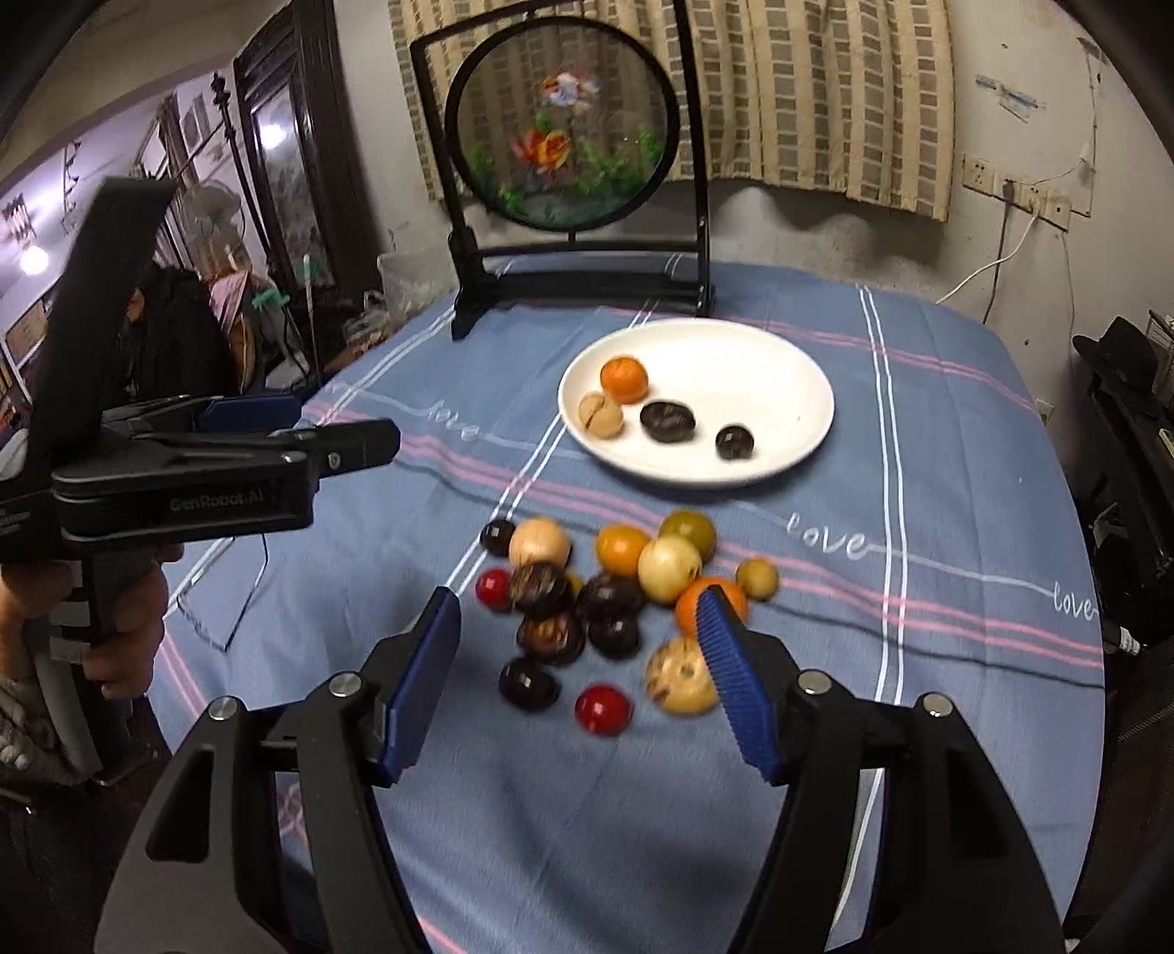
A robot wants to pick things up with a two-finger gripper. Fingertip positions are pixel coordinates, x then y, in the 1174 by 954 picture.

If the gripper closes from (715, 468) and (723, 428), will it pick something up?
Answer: Yes

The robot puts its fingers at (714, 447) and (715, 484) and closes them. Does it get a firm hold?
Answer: No

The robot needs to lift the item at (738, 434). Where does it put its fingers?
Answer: [[712, 428], [749, 475]]

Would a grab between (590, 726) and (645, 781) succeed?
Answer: No

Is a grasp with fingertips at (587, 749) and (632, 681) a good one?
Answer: Yes

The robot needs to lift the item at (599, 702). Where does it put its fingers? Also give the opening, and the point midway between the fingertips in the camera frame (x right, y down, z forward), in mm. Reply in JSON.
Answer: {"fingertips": [[561, 730], [646, 693]], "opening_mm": 53, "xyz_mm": [13, 133, 233]}

